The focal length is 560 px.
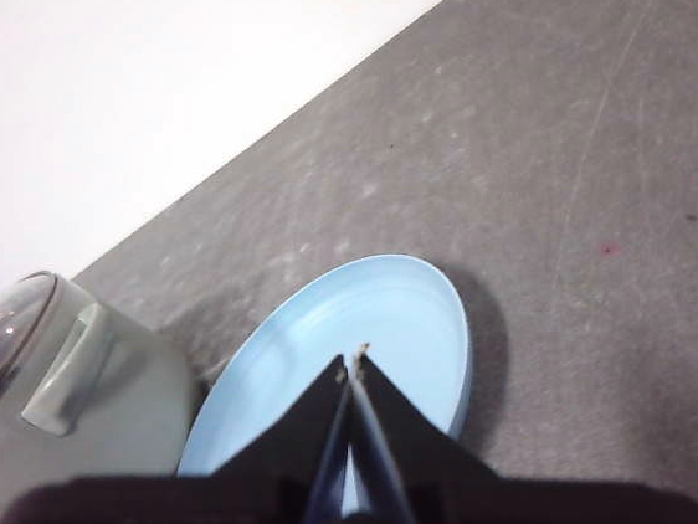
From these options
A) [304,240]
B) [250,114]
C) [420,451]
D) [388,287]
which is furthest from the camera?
[250,114]

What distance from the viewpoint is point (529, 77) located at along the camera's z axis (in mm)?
422

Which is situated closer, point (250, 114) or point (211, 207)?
point (211, 207)

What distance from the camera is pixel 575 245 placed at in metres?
0.282

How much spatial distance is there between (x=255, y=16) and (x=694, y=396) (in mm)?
690

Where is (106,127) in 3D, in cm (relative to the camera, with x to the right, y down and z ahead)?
(-36.7, -20.4, 85.1)

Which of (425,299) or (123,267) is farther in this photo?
(123,267)

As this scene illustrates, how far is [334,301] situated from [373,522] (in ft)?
0.982

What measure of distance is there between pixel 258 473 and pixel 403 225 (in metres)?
0.336

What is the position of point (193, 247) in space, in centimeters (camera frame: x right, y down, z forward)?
(-19.3, -1.8, 69.6)

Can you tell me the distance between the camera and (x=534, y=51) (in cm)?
44.5

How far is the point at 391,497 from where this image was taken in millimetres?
81

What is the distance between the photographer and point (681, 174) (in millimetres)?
268

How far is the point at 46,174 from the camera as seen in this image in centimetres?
91.6

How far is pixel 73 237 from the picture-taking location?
1.001 meters

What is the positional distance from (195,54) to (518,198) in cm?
58.6

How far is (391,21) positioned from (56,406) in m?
0.613

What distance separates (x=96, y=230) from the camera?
98.7 cm

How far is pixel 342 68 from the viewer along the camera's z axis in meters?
0.765

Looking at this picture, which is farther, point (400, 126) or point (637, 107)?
point (400, 126)

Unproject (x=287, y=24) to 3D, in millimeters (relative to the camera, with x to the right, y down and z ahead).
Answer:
(-80, -311, 733)

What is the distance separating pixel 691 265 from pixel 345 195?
0.312 m

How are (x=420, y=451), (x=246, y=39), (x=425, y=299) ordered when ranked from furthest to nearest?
(x=246, y=39)
(x=425, y=299)
(x=420, y=451)
